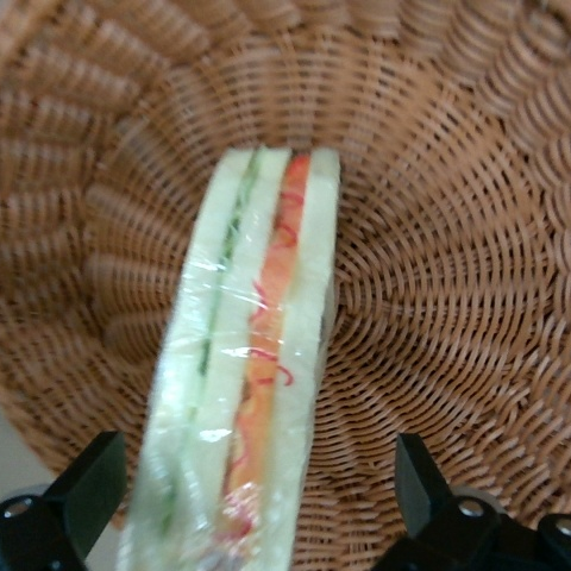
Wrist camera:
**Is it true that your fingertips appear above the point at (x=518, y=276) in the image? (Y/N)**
N.

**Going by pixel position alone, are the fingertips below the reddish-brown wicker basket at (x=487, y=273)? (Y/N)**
Y.

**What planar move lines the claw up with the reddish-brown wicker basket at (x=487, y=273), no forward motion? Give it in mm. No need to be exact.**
94mm to the right, 54mm up.

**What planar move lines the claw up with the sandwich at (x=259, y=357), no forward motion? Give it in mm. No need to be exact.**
0mm to the left, 34mm up.

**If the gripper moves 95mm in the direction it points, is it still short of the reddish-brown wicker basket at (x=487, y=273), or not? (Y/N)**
N.

